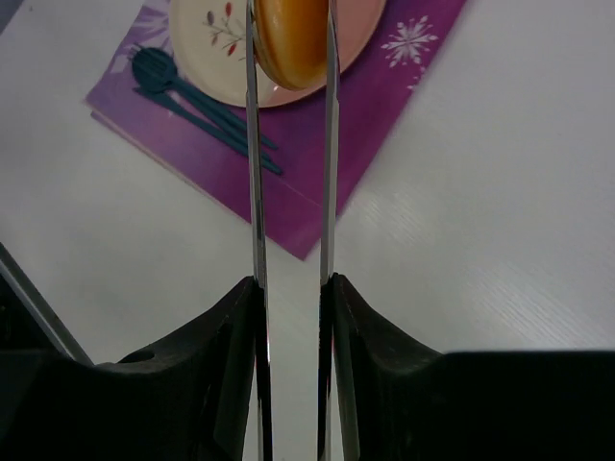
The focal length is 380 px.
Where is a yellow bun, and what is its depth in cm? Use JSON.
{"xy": [291, 26], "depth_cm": 17.6}
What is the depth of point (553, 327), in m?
0.27
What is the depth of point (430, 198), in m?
0.30
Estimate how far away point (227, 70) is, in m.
0.34
